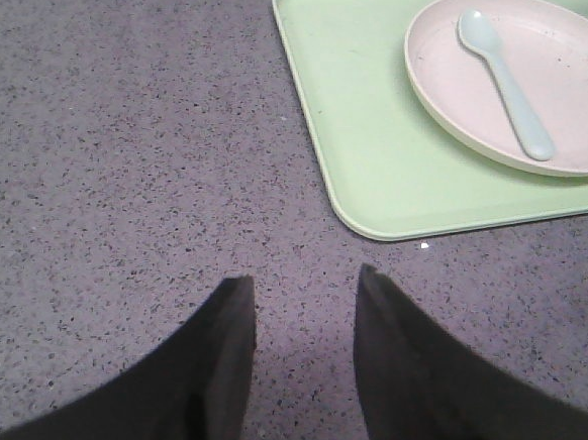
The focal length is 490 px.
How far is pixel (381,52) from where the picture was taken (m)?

It's about 0.405 metres away.

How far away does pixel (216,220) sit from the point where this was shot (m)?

Approximately 0.307 metres.

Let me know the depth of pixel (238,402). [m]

I'd estimate 0.100 metres.

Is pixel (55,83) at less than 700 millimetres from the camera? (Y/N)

Y

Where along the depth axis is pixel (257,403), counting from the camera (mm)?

It's roughly 254 millimetres from the lens.

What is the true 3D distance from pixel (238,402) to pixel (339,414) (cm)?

~17.0 centimetres

